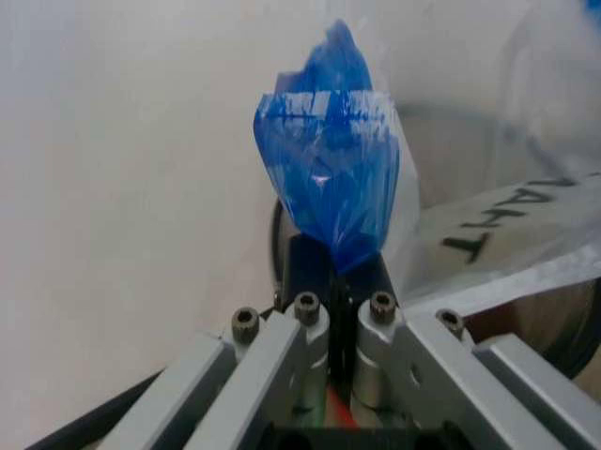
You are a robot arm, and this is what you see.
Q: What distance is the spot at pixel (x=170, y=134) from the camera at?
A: roughly 11.2 inches
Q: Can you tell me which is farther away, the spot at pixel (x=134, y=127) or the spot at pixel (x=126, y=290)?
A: the spot at pixel (x=126, y=290)
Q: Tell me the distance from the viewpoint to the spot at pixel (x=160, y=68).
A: roughly 10.0 inches
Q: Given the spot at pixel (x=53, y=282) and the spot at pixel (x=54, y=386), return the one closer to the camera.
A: the spot at pixel (x=53, y=282)
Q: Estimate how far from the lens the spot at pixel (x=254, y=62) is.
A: roughly 11.0 inches
